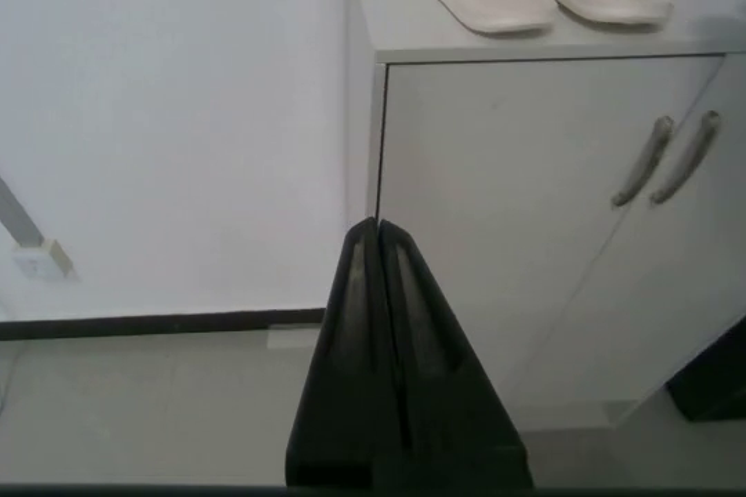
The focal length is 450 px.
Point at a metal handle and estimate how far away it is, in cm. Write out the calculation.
Position in the image: (712, 119)
Edge pixels: (660, 203), (719, 114)
Apparent size = sqrt((719 - 660)**2 + (203 - 114)**2) = 107 px
Physical size ~ 8.2 cm
Distance from the camera = focal length * physical size / apparent size = 450 * 8.2 / 107 = 34.5 cm
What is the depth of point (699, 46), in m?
0.304
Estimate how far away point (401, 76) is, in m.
0.299
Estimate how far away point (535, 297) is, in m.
0.500
